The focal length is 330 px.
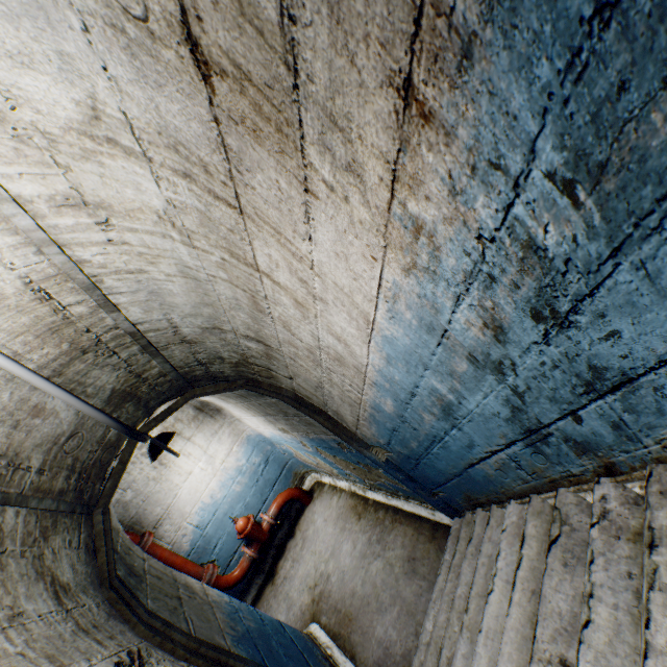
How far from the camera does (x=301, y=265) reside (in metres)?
1.31

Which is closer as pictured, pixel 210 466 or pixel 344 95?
pixel 344 95

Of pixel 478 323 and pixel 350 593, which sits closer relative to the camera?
pixel 478 323

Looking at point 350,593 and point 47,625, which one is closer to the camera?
point 47,625

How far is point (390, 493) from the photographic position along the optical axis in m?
4.20

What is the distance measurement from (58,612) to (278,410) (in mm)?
2134

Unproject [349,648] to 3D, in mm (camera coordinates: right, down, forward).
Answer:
(168, 3279, 3469)

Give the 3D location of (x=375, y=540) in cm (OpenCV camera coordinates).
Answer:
(52, 256, 412)

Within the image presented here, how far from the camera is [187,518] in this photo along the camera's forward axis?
5.02 m

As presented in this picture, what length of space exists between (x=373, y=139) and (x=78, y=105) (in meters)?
0.85

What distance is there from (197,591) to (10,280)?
317 centimetres

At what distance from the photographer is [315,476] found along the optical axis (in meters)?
5.98

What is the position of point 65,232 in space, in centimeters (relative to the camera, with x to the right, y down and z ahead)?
(-96, -36, 120)

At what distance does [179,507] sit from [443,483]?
4.17 metres

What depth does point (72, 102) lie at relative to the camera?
0.93m

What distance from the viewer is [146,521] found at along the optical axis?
15.6 feet

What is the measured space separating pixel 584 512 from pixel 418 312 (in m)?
1.36

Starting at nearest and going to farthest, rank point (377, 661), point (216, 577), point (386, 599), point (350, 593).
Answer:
point (377, 661)
point (386, 599)
point (350, 593)
point (216, 577)

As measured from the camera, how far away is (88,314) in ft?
4.81

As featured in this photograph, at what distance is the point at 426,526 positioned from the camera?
3705mm

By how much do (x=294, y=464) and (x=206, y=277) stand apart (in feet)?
16.8

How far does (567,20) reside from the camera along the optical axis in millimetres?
503

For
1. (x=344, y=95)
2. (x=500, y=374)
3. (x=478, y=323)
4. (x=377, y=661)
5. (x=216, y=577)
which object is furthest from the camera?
(x=216, y=577)
